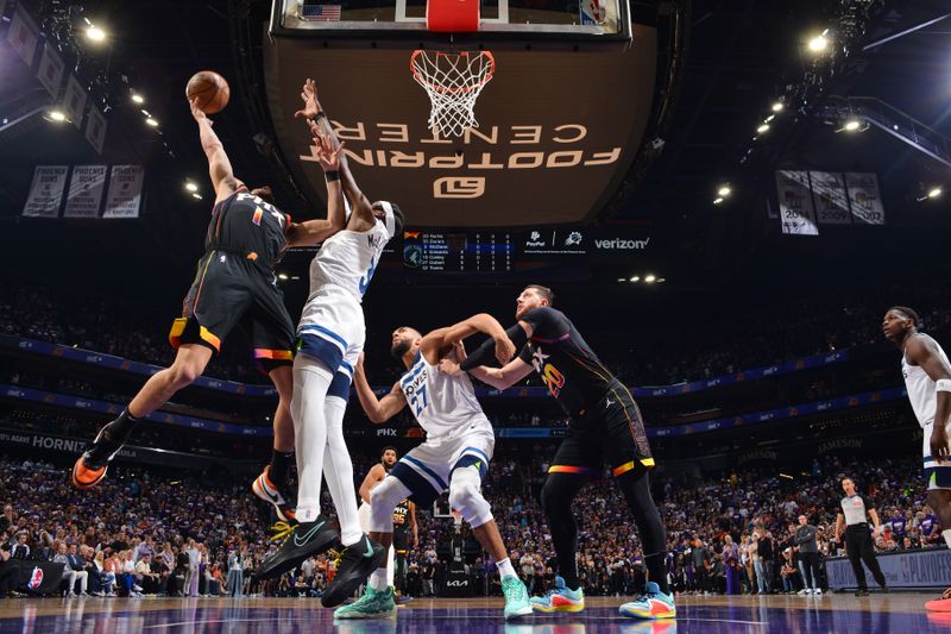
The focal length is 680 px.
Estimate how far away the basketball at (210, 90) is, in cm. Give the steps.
Edges: (185, 92), (230, 92)
True span ≈ 28.7 cm
Apparent span = 230 − 185 = 45 px
Distance = focal length × true span ÷ apparent span = 680 × 28.7 ÷ 45 = 433.7 cm
